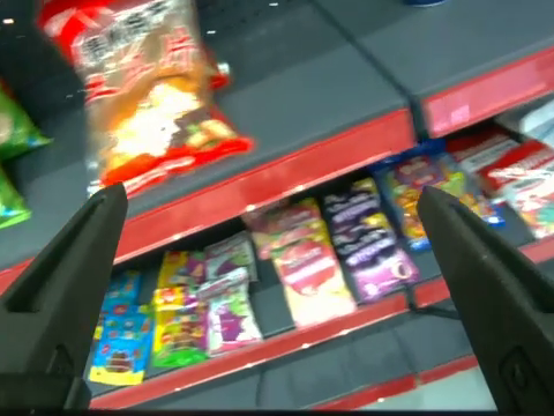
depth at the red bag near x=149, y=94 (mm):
381
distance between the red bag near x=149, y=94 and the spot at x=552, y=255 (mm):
719
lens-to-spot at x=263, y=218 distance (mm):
848
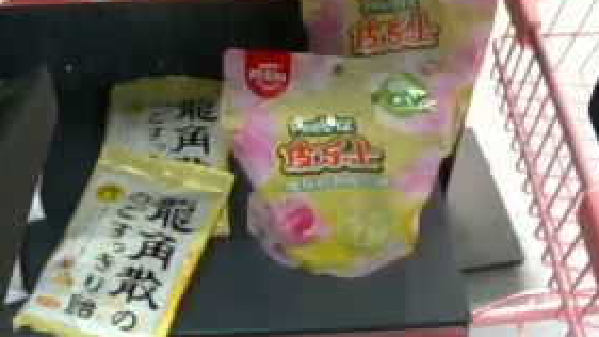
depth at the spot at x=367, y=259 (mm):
613
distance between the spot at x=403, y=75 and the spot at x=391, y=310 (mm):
210
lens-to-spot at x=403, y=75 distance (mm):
514
